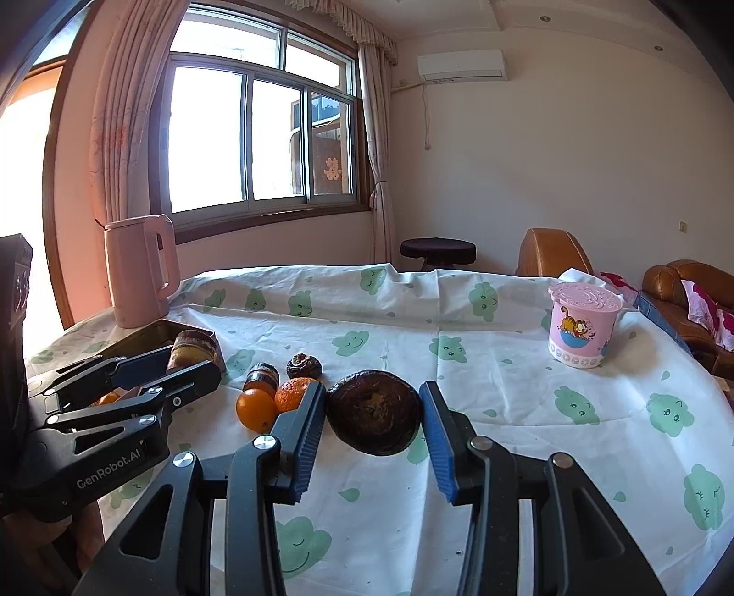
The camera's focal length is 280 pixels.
How much extra depth does the surface at x=414, y=129 have over the surface at x=280, y=348?

Close to 183.0 cm.

How much extra depth does the surface at x=425, y=163 have over the surface at x=603, y=284?

Close to 190.0 cm.

How much extra depth does the surface at x=380, y=137 have over the shrivelled dark fruit at x=303, y=366?

Close to 176.4 cm.

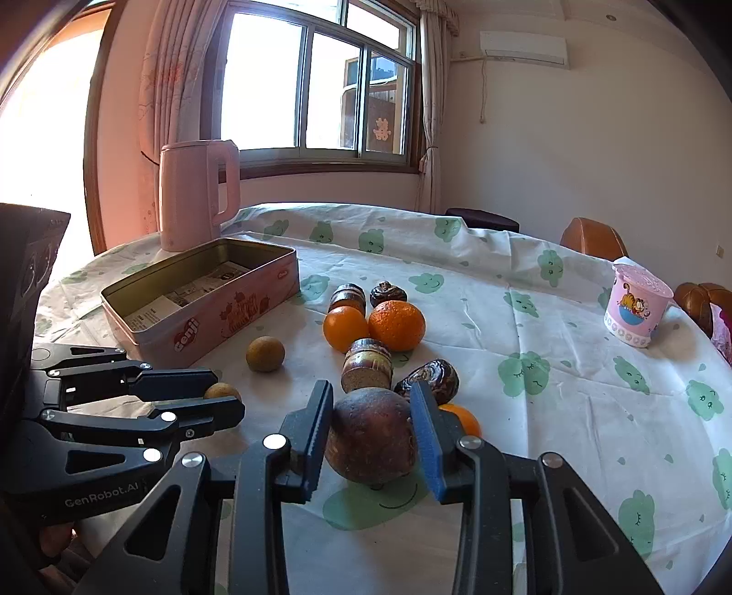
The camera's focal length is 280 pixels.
How much extra depth does the surface at x=393, y=204 have over the surface at x=266, y=223?

Close to 161.4 cm.

How much extra depth does the surface at x=602, y=292 have over the tin at x=220, y=321?

Close to 10.7 cm.

